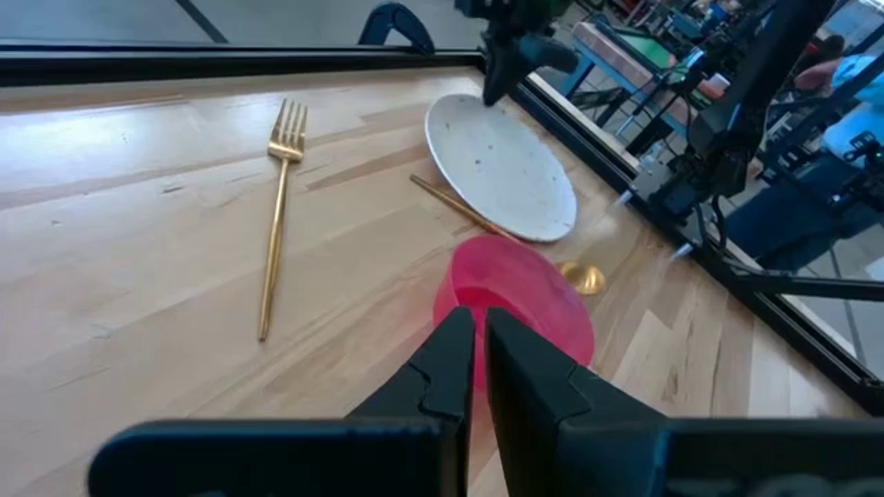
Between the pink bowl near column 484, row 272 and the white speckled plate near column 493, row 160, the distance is 21.0 cm.
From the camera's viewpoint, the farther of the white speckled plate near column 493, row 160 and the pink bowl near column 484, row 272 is the white speckled plate.
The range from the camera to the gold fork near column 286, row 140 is 37.2 cm.
